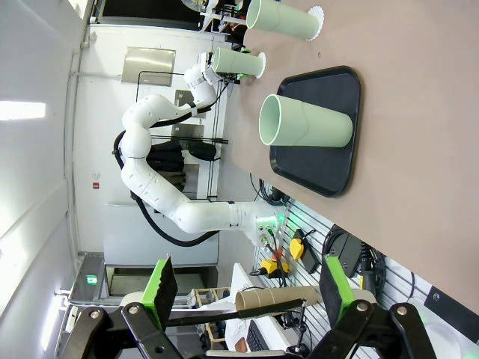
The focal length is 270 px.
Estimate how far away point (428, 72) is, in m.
0.300
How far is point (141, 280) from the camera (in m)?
4.615
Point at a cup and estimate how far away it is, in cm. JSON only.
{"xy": [290, 123], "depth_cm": 41.5}
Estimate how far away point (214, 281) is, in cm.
467.0
